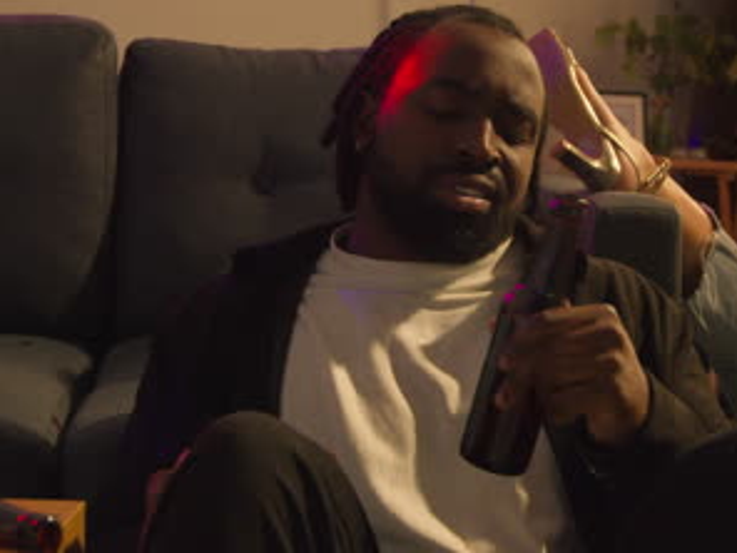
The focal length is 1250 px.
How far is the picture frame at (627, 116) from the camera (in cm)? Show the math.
Edge pixels: (638, 92), (638, 140)
Actual size ≈ 12.0 cm
Size in pixels = 140 − 92 = 48 px
Distance = focal length × actual size / size in pixels = 1250 × 12.0 / 48 = 312.5 cm
